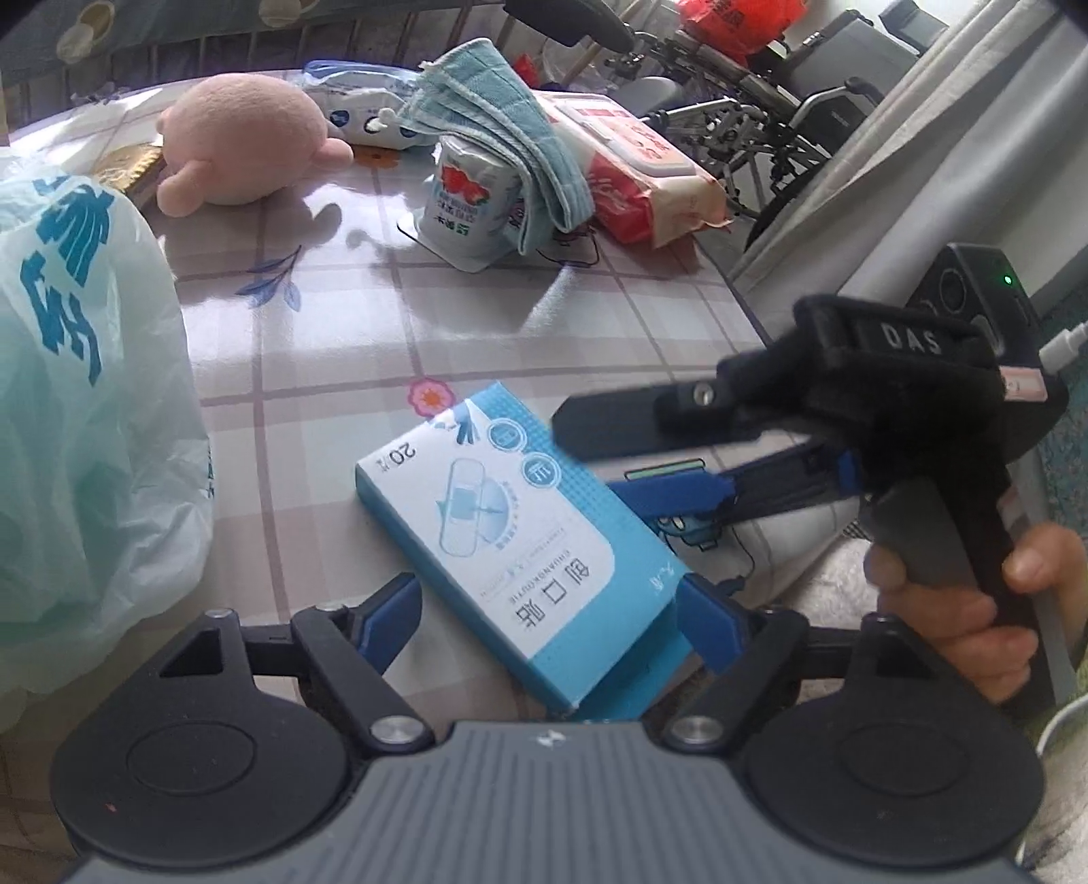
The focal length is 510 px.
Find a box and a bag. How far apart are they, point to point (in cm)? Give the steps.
Box: pixel (534, 553), depth ~ 16.2 cm
Bag: pixel (119, 375), depth ~ 8.3 cm
Difference in the image plane ~ 10.4 cm
Depth difference = 16.2 - 8.3 = 7.9 cm
Straight-line distance = sqrt(difference in the image plane**2 + depth difference**2) = sqrt(10.4**2 + 7.9**2) = 13.1 cm
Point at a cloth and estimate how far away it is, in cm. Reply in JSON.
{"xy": [470, 93], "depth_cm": 21.7}
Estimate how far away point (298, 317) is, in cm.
20.5
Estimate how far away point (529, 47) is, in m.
1.147
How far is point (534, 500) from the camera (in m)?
0.171
